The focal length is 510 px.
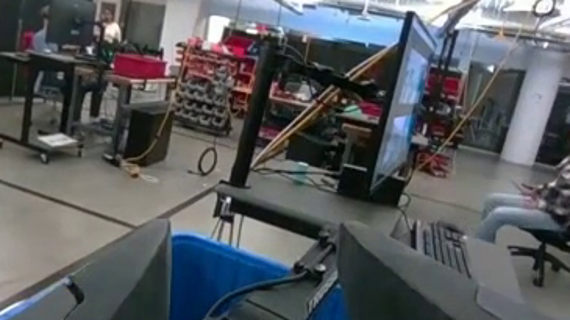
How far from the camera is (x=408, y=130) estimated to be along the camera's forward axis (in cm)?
158.3

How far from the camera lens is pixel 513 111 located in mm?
5260

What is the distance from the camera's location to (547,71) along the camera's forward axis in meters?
5.085

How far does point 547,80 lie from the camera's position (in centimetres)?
509.7

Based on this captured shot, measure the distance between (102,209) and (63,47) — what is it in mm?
2117

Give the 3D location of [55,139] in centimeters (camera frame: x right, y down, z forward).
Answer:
(-182.0, -16.0, 379.0)

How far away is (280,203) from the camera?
1.358m

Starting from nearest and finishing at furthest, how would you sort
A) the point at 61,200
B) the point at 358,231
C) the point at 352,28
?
the point at 358,231 → the point at 61,200 → the point at 352,28

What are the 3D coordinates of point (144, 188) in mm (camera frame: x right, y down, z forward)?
(-982, 196, 3425)

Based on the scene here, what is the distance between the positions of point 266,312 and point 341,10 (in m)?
5.064

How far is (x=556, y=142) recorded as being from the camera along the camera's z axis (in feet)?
16.901

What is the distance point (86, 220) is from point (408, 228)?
197.2 centimetres

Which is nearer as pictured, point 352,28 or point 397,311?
point 397,311

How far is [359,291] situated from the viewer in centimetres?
9.6

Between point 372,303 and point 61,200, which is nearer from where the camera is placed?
point 372,303

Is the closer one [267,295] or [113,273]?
[113,273]

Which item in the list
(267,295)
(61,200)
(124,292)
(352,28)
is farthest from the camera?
(352,28)

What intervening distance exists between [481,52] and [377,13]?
1062 millimetres

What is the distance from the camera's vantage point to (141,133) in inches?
161.70

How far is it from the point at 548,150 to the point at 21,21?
5.337m

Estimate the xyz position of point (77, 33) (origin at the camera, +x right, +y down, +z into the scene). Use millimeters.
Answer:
(-1902, -1161, 4392)

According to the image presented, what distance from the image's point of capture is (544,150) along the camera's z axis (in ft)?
17.054

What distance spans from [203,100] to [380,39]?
73.41 inches
